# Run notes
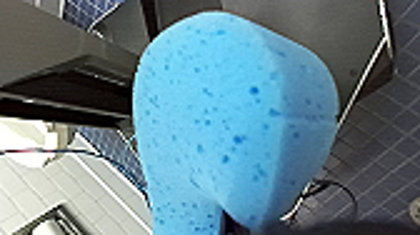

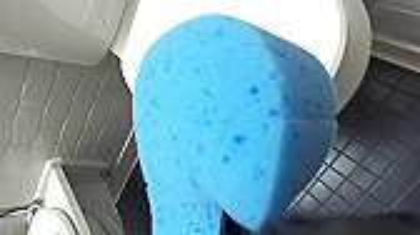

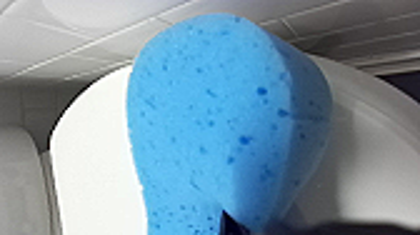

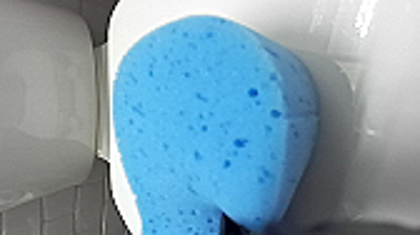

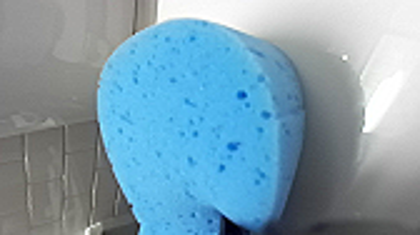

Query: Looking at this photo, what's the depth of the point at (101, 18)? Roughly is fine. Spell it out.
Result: twelve inches
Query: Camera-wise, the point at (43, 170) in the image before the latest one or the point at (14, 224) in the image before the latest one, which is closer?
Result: the point at (43, 170) in the image before the latest one
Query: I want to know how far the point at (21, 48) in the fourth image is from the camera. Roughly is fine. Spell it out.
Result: thirteen inches
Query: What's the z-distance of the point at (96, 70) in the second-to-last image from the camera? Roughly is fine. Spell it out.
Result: sixteen inches
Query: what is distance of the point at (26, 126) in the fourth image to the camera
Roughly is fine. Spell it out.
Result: thirteen inches
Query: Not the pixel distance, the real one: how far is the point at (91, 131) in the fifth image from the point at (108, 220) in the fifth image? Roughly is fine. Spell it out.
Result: sixteen inches
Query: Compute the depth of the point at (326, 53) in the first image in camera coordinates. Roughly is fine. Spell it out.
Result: thirteen inches
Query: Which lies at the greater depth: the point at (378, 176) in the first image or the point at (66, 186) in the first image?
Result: the point at (66, 186) in the first image
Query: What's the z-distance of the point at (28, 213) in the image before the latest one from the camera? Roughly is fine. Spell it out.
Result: twenty-two inches
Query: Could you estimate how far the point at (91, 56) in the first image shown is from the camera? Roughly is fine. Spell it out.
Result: eight inches
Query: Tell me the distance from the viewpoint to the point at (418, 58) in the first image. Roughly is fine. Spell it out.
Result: twenty inches
